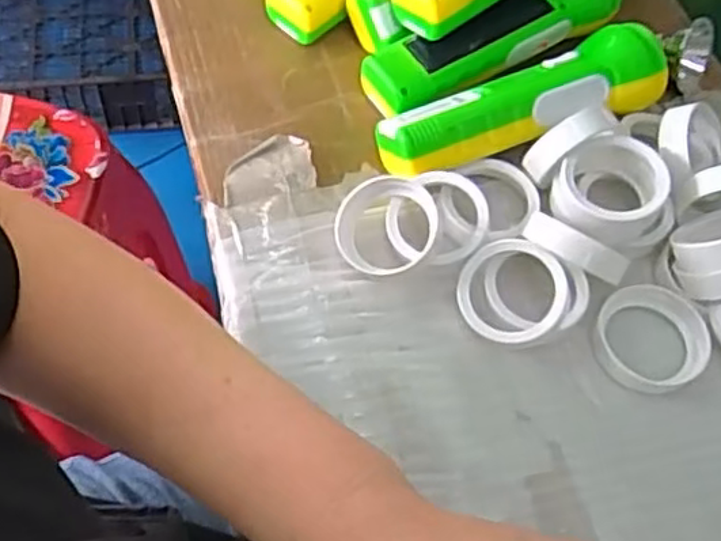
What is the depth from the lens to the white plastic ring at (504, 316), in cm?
40.0
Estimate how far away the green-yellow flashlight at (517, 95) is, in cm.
44.3
